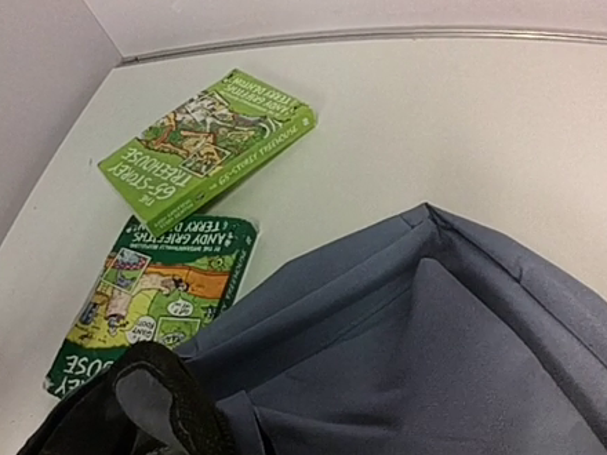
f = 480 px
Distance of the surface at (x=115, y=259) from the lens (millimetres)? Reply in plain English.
The range from the camera to the surface at (x=115, y=259) is 418 mm.

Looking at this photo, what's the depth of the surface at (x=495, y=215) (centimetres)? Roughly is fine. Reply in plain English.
The camera is separated from the surface at (x=495, y=215) by 36 cm.

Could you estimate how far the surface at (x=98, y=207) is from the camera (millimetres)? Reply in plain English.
In camera coordinates, the surface at (x=98, y=207) has a depth of 509 mm.

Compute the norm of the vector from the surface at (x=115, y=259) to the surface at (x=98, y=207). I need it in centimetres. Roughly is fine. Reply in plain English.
The Euclidean distance from the surface at (x=115, y=259) to the surface at (x=98, y=207) measures 12 cm.

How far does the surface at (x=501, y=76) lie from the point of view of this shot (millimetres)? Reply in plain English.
From the viewpoint of this photo, the surface at (x=501, y=76) is 445 mm away.

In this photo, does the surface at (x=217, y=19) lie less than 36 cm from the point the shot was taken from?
no

